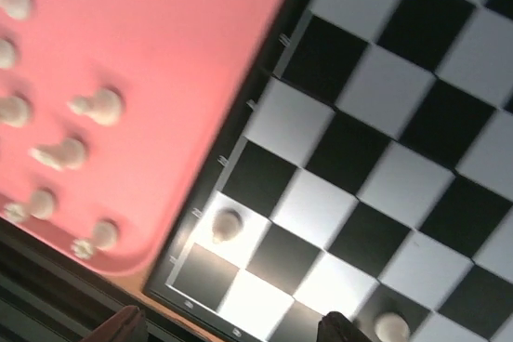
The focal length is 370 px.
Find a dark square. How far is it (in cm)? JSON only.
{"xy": [468, 211], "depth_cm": 17.0}
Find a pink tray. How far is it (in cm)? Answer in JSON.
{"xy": [176, 43], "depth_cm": 19.2}
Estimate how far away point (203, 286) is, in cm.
20.5
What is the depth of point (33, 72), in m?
0.21
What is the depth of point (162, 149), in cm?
20.5
